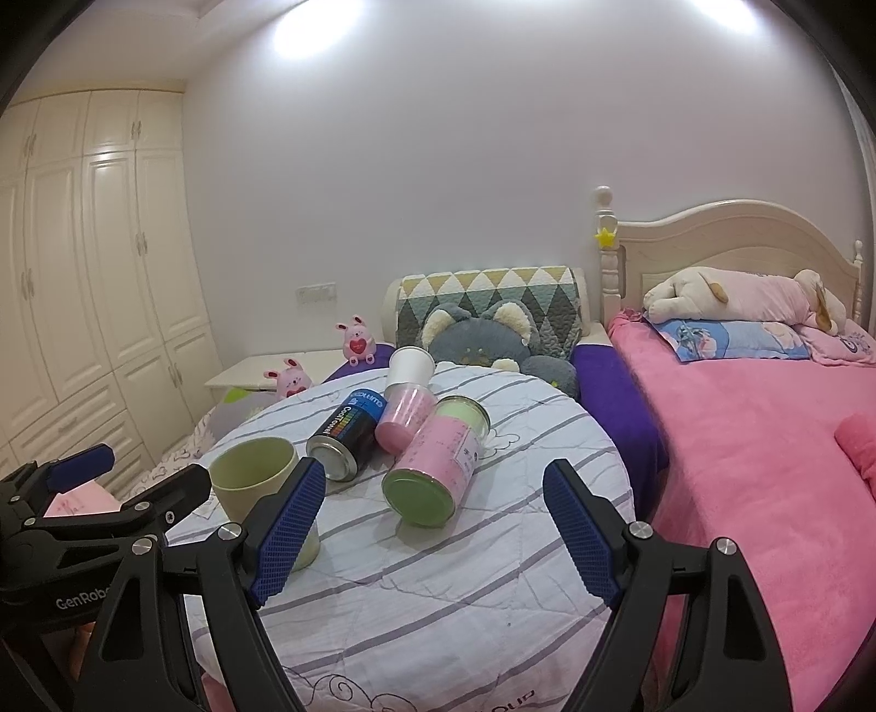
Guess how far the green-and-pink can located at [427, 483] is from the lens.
Approx. 248mm.

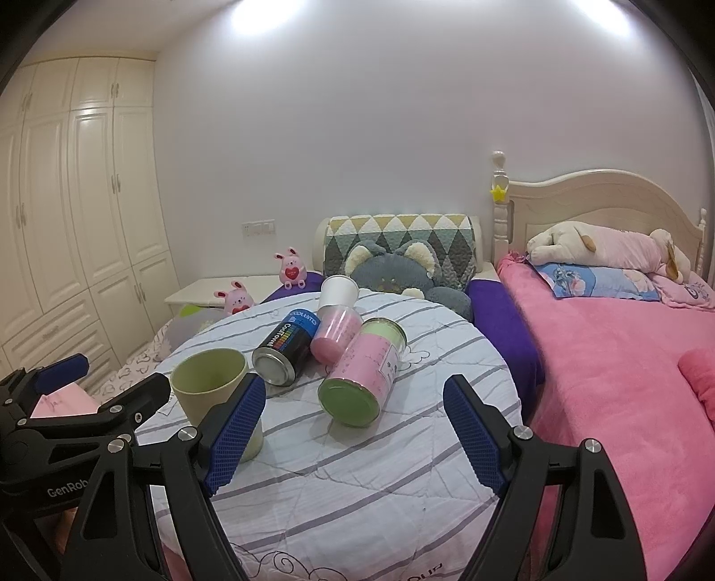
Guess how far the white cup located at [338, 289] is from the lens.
Approx. 472mm.

